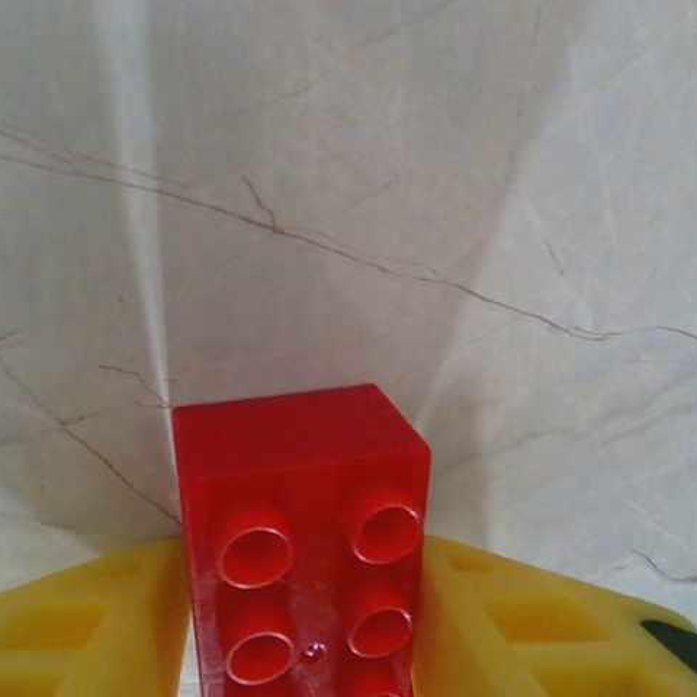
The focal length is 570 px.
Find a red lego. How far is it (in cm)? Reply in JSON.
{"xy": [304, 487], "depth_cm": 7.0}
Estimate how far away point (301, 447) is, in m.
0.07
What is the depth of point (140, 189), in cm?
7.0
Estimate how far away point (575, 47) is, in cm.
7.6
